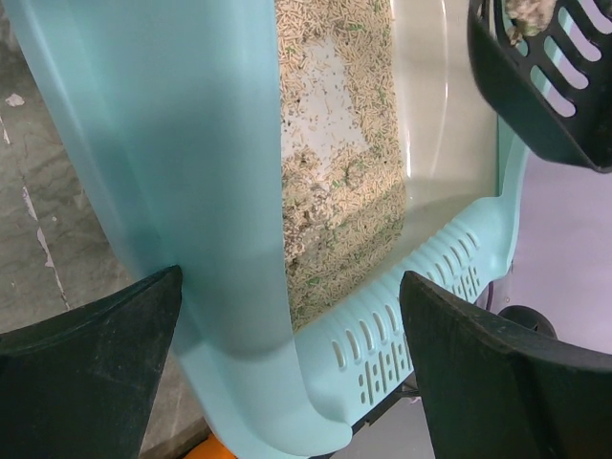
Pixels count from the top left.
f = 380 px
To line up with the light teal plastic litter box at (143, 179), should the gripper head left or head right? Left
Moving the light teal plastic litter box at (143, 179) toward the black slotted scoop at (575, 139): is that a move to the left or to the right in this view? Right
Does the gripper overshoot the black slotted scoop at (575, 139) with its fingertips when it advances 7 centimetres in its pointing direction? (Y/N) Y
